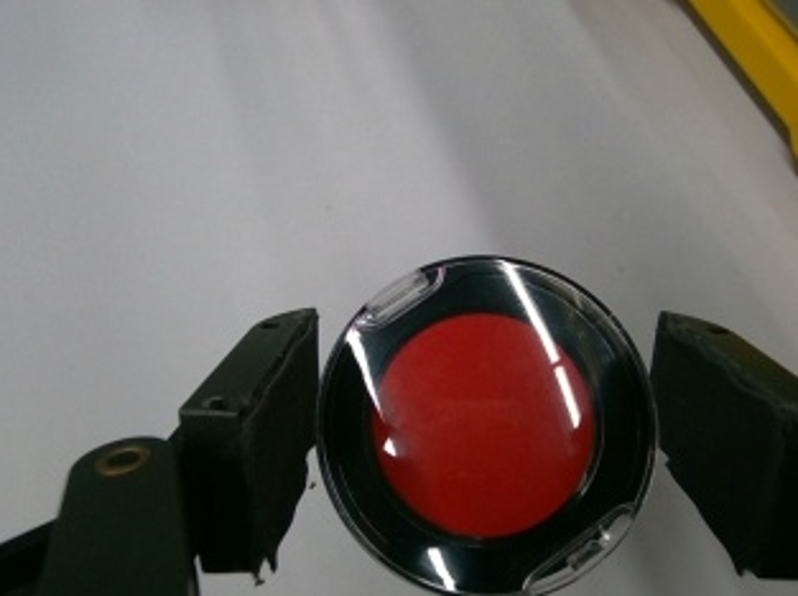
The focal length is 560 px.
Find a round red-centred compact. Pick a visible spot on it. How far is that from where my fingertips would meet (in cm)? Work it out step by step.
Where the fingertips would meet: pixel (473, 337), depth ≈ 11.2 cm
Round red-centred compact: pixel (488, 413), depth ≈ 8.4 cm
Forward = object depth − fingertip depth = 8.4 − 11.2 = -2.8 cm
Right of the fingertips ≈ 0.0 cm
Down from the fingertips ≈ 1.0 cm
Total distance = √(forward² + right² + down²) = √((-2.8)² + 0.0² + 1.0²) = 3.0 cm
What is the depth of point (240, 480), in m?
0.07
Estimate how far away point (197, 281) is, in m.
0.19
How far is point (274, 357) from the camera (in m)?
0.08
